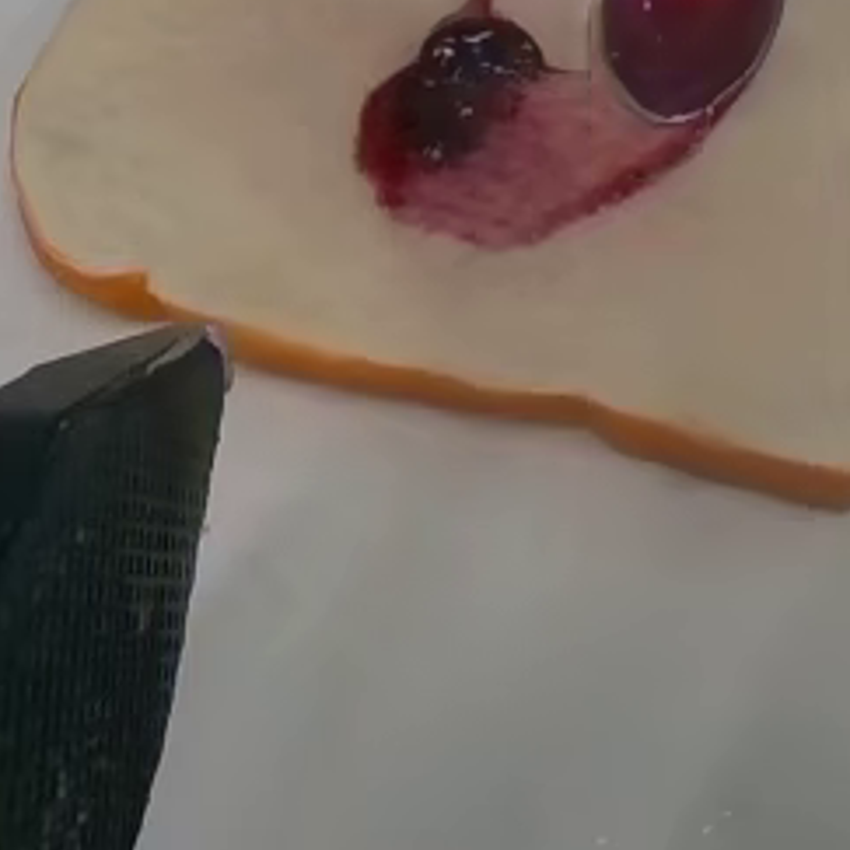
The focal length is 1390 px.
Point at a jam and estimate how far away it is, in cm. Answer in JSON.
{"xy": [494, 148], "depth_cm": 21.6}
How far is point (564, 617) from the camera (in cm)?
17.9
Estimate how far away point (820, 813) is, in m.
0.165
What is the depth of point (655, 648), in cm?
17.8
